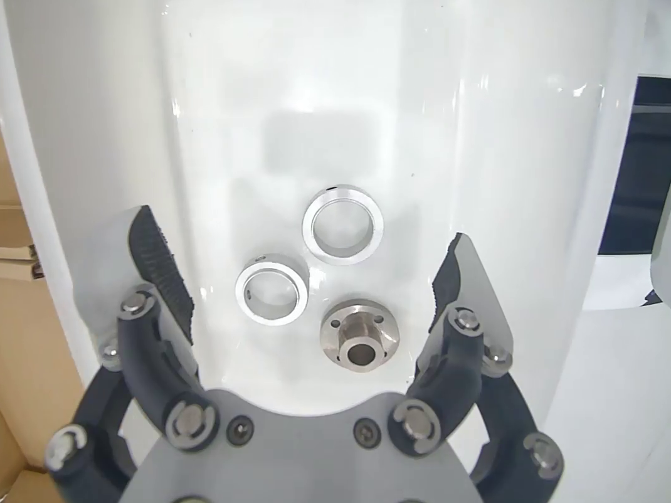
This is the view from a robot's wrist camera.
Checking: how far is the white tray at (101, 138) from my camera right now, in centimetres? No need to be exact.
18 centimetres.

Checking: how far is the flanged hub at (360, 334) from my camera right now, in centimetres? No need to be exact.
20 centimetres.

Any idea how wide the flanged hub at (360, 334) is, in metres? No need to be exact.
0.06 metres.

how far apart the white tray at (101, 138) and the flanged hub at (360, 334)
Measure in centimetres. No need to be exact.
21 centimetres.

